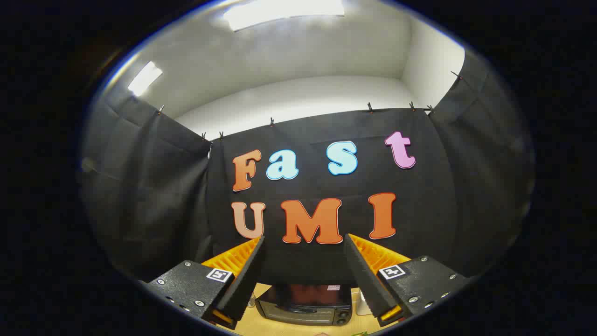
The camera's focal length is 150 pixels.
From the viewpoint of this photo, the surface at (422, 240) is 598mm away.
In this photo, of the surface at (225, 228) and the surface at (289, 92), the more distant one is the surface at (289, 92).
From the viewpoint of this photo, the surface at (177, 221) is 701mm away.
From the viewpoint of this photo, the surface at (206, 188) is 1016mm away.
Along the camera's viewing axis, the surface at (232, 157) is 1076mm out.
